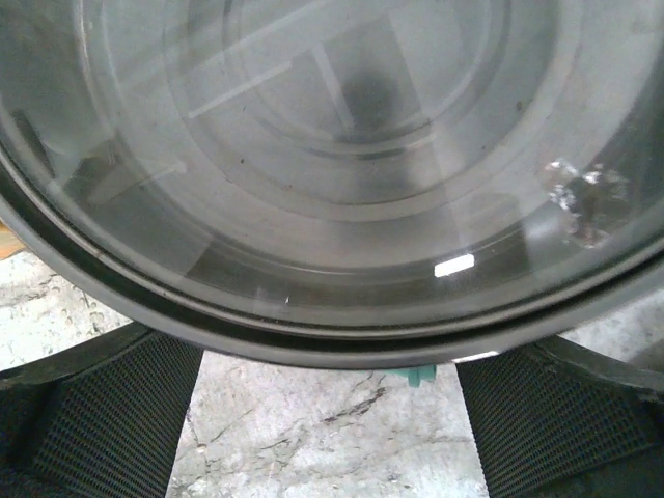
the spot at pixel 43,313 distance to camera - 8 inches
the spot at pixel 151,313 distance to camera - 4 inches
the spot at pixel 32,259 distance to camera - 8 inches
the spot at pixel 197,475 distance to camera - 7 inches
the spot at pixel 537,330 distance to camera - 4 inches
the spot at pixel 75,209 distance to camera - 5 inches
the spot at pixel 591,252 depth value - 4 inches
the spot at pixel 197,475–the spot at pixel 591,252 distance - 7 inches
